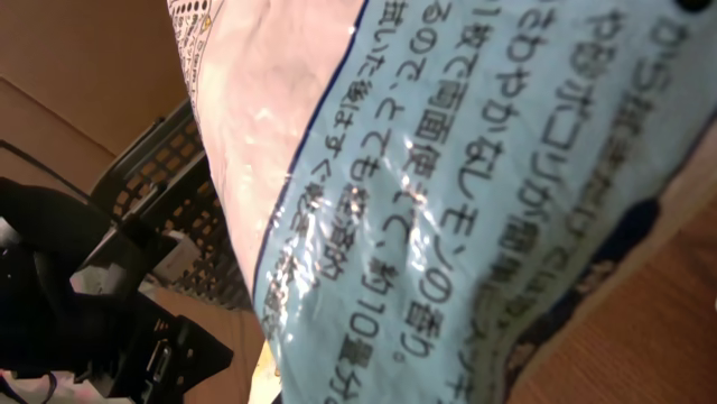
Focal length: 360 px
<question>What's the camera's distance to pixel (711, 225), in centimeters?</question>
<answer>34.2 centimeters</answer>
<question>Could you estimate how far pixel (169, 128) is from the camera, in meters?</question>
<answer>0.646 meters</answer>
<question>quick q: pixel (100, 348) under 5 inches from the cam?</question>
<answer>no</answer>
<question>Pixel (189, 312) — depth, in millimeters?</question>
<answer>725 millimeters</answer>
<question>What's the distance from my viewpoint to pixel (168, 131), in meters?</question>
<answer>0.647 meters</answer>
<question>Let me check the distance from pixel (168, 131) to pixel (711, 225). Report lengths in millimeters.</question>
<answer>753 millimeters</answer>
